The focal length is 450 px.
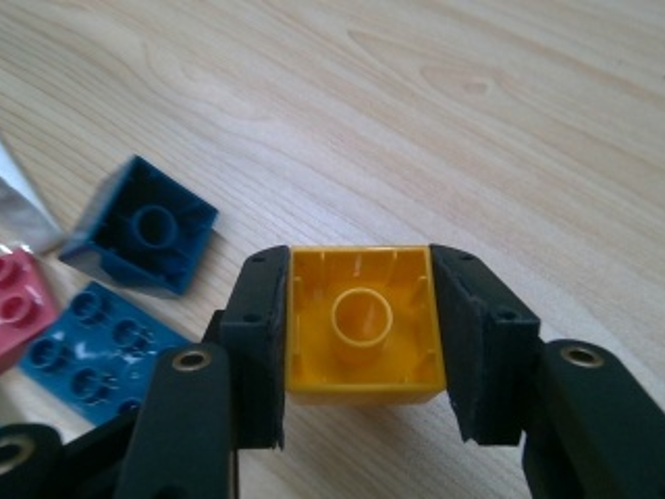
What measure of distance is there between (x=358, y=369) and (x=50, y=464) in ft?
0.191

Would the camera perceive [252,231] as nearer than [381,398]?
No

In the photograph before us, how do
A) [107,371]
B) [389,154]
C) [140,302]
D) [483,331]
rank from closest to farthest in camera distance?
1. [483,331]
2. [107,371]
3. [140,302]
4. [389,154]

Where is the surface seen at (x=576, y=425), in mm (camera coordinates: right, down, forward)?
(30, 22, 57)

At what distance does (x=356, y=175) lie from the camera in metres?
0.165

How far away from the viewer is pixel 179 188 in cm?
14.0

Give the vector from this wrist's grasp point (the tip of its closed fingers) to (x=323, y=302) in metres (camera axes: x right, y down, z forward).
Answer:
(-0.008, 0.006, -0.007)

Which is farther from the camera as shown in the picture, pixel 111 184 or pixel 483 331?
pixel 111 184

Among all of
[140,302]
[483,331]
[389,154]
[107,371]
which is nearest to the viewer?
[483,331]

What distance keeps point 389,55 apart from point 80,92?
0.133m

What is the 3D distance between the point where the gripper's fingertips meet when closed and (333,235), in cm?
4.3

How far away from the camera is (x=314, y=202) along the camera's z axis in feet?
0.524

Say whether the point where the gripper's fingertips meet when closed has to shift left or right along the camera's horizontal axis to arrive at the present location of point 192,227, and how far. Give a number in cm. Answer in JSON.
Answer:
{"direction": "left", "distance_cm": 5.1}

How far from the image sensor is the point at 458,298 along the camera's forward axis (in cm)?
8.4

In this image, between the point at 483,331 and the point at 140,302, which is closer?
the point at 483,331

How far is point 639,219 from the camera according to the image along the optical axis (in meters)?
0.155

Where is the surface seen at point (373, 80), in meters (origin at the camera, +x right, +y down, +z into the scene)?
(0.017, -0.070, 0.188)

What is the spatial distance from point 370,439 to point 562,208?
101 mm

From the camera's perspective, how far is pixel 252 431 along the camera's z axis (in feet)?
0.248

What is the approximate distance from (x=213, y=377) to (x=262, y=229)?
9.4 centimetres

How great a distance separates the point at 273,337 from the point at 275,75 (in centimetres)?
14.6

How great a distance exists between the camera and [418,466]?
0.120 m

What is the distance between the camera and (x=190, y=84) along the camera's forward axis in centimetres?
18.9

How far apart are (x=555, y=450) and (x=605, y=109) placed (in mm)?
159

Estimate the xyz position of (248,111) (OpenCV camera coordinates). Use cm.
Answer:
(-3.4, -5.6, 18.1)

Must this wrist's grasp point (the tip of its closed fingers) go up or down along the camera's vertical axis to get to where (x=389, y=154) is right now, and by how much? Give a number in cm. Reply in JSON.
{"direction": "up", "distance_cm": 4.2}

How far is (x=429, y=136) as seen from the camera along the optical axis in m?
0.173
